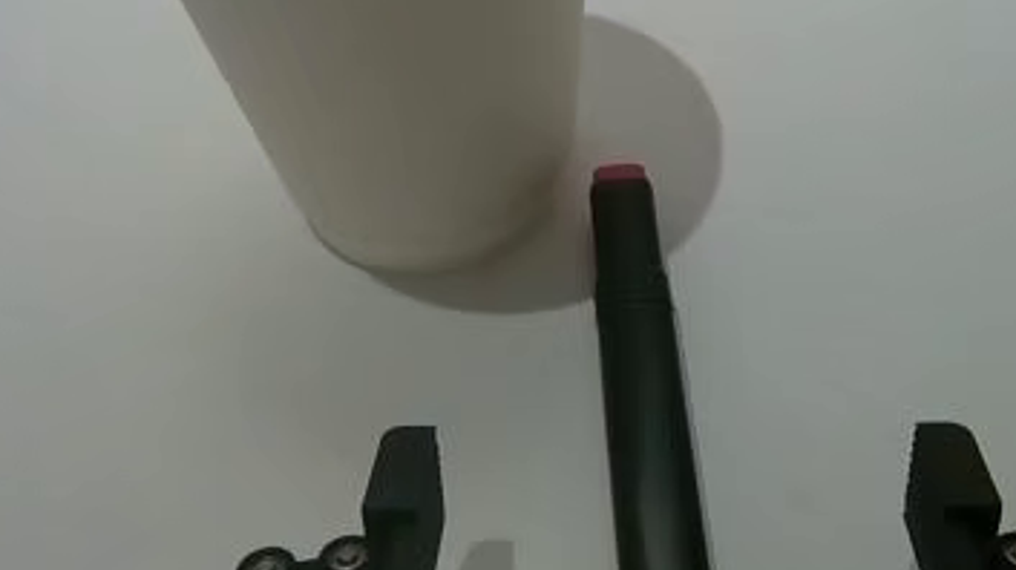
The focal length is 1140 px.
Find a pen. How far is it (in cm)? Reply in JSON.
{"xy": [654, 395], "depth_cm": 20.8}
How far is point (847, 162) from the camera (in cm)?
25.8
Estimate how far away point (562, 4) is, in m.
0.200
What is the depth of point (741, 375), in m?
0.224
